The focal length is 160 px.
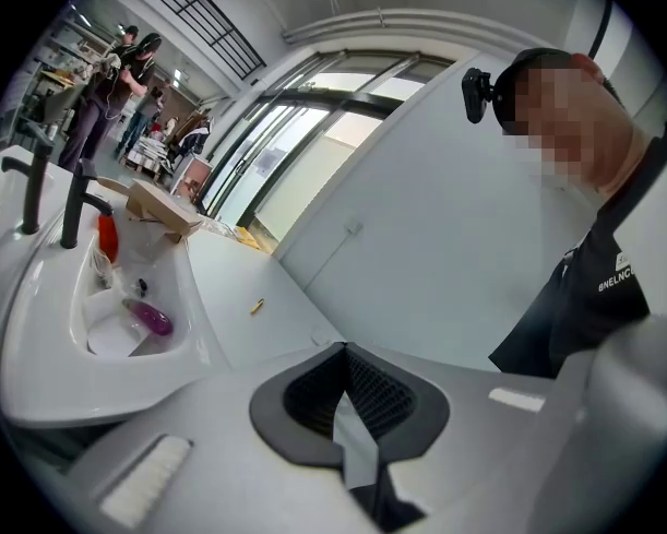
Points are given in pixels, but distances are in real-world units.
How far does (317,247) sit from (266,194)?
44.69 inches

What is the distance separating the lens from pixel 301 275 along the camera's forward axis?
104.0cm

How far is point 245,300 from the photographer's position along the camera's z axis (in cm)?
52.8

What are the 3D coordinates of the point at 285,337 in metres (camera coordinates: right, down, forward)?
(-0.161, 0.236, 0.515)

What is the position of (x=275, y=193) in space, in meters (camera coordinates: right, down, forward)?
(-0.638, -0.799, 1.671)

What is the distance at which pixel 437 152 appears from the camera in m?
0.82

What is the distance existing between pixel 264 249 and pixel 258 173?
1.01 metres

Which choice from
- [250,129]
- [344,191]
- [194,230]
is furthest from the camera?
[250,129]

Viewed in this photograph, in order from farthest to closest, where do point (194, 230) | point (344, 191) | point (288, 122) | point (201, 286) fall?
point (288, 122) → point (344, 191) → point (194, 230) → point (201, 286)

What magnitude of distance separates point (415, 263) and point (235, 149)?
3.08 m

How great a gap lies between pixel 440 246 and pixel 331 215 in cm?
66.8

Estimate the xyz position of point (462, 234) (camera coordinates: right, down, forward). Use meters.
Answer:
(0.692, -0.177, 0.736)

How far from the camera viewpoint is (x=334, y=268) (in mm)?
969

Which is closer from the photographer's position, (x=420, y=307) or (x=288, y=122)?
(x=420, y=307)

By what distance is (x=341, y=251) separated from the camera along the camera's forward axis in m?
0.97

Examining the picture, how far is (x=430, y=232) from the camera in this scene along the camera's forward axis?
2.626ft

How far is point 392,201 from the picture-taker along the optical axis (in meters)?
0.89

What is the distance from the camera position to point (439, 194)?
799 millimetres

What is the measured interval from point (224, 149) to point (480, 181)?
11.785ft

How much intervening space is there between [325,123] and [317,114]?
0.35m

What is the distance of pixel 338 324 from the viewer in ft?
2.99

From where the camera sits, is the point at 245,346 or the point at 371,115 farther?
the point at 371,115

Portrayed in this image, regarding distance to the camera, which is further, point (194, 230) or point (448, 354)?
point (448, 354)
